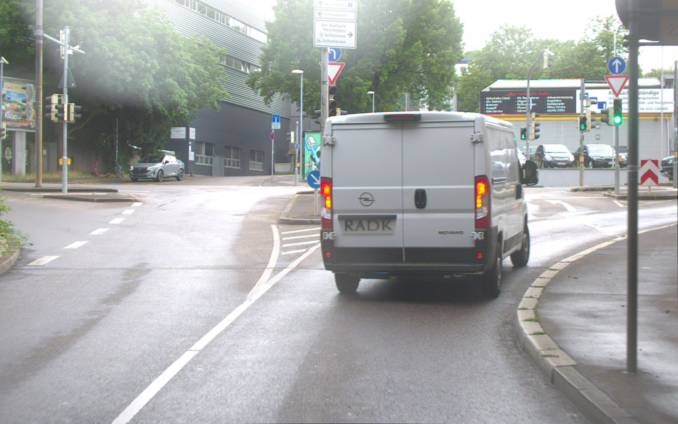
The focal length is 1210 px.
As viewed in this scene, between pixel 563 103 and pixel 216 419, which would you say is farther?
pixel 563 103

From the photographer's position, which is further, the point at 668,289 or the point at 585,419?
the point at 668,289

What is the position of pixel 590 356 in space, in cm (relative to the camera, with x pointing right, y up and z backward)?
(201, -117, -958)

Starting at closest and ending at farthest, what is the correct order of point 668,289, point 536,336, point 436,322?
point 536,336
point 436,322
point 668,289

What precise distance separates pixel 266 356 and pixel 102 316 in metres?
3.01

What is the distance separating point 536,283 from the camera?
16262 mm

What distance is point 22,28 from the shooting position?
220ft

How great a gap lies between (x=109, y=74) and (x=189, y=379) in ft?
208

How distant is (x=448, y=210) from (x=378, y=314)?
1.40 m

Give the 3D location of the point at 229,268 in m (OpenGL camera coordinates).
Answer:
(-1.60, -0.89, -18.01)

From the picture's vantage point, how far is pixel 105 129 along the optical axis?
7732 centimetres

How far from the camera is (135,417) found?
7844 millimetres

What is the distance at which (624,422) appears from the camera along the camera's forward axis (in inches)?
281

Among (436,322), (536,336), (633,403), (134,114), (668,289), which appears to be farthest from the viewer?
(134,114)

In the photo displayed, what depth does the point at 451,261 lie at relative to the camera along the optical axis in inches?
533

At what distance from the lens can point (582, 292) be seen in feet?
45.8

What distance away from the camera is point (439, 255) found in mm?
13577

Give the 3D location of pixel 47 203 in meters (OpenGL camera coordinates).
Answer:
(-8.16, 0.12, -34.19)

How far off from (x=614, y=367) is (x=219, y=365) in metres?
3.17

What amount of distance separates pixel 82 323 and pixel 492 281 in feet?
15.5

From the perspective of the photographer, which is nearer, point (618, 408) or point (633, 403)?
point (618, 408)

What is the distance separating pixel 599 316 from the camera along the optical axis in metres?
12.1

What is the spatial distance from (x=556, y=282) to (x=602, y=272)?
1.32 meters
